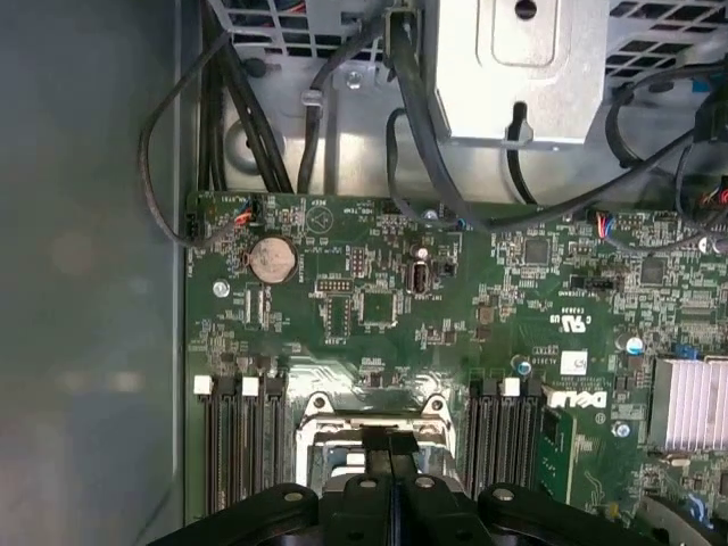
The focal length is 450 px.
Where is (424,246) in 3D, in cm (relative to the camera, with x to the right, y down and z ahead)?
(2.9, -1.5, 21.2)

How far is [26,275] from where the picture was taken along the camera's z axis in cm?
10.5

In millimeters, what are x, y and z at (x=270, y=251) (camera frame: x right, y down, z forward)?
(-42, -12, 203)

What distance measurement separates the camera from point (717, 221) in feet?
0.680

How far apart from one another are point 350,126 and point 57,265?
14.6cm

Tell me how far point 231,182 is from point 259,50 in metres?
0.062

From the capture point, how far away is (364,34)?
0.176 m

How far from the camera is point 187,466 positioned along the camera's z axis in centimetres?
21.4

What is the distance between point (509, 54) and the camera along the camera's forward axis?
12.6 centimetres

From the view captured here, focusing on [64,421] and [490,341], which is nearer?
[64,421]

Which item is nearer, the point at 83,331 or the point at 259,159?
the point at 83,331

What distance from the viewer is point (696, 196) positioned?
0.215m

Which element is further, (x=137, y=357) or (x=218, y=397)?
(x=218, y=397)

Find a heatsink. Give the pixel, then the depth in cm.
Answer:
(688, 400), 21.3 cm

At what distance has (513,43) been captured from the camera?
0.412 feet

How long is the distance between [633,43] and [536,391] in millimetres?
152

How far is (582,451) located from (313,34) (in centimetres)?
23.3

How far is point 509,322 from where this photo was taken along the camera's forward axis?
0.217 metres
